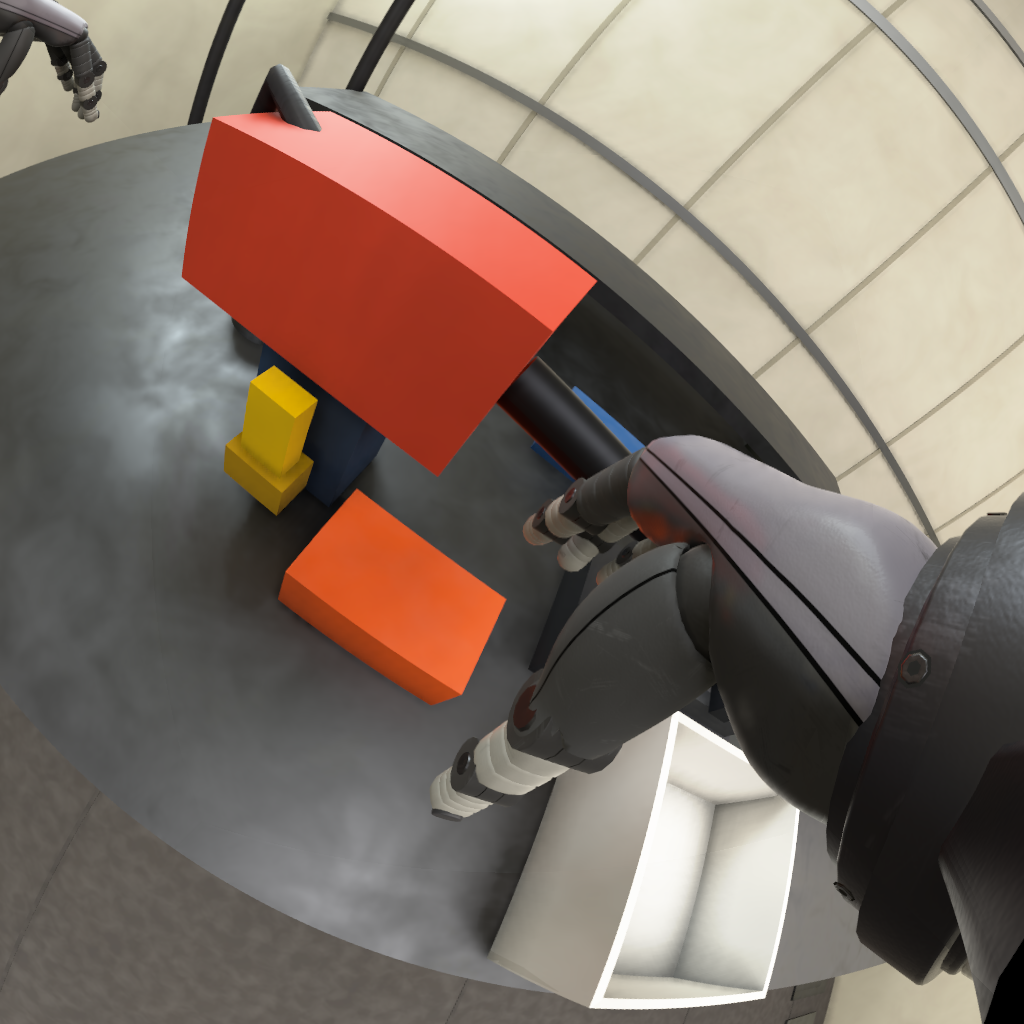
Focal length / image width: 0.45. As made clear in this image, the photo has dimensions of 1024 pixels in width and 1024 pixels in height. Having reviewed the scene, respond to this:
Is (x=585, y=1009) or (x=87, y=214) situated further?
(x=585, y=1009)

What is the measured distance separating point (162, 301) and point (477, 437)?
14.33 inches

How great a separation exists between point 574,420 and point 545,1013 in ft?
5.110

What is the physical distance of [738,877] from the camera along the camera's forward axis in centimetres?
28.2

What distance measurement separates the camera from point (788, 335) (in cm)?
155.4

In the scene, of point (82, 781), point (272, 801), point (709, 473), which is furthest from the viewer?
point (82, 781)

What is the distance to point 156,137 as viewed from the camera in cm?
43.0

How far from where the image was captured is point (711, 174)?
1266 mm

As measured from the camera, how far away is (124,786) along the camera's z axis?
0.535 ft

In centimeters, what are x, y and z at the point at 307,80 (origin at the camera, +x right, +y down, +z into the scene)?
(-98.4, -207.6, 134.8)

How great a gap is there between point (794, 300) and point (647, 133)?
2.834ft

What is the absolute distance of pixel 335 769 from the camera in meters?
0.244

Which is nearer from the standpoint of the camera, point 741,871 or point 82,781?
point 741,871

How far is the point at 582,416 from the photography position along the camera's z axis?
247 mm

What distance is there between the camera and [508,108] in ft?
4.329

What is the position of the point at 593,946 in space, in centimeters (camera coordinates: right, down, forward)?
(4.5, 24.1, 17.1)

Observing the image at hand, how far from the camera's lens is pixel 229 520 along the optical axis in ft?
0.937

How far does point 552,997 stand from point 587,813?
1291 millimetres

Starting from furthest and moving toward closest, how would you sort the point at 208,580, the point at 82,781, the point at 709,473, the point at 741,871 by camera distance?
1. the point at 82,781
2. the point at 741,871
3. the point at 208,580
4. the point at 709,473

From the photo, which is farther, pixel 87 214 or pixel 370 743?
pixel 87 214

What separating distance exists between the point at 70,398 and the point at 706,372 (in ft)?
2.567

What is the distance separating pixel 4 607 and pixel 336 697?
0.244 metres

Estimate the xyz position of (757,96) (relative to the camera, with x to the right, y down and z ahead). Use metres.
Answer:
(0.877, -1.484, 0.986)
